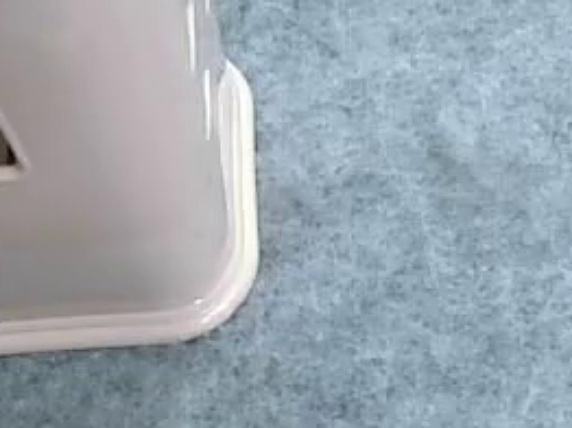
| farther-by the point at <533, 14> vs the point at <193, 367> (m) | 0.04 |
| spatial distance the point at <118, 18> to the point at <167, 405> (m) | 0.08 |
| Euclidean distance the point at <533, 14> to the point at <265, 103> (m) | 0.07 |
